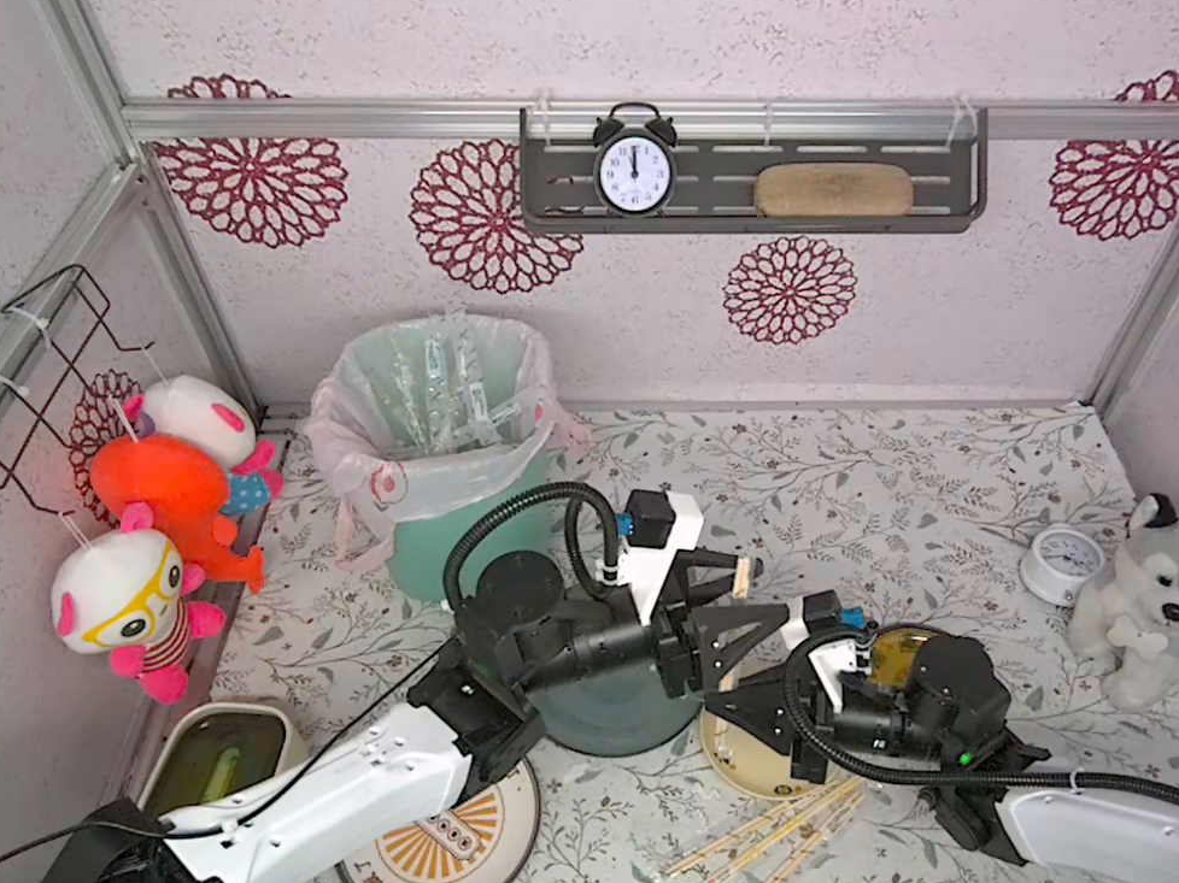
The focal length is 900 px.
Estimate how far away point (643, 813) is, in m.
0.89
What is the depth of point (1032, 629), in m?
1.02
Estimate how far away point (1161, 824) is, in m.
0.52
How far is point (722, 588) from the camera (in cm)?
70.1
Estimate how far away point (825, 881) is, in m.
0.85
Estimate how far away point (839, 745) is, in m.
0.71
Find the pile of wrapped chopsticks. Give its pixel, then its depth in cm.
(729, 872), 84.5 cm
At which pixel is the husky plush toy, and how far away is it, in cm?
(1155, 616), 85.6 cm
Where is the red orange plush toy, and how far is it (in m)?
(205, 533), 0.982 m
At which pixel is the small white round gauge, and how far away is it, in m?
(1060, 560), 1.031 m
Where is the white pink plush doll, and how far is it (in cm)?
(252, 466), 103.0 cm
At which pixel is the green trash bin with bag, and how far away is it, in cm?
(420, 411), 94.4 cm
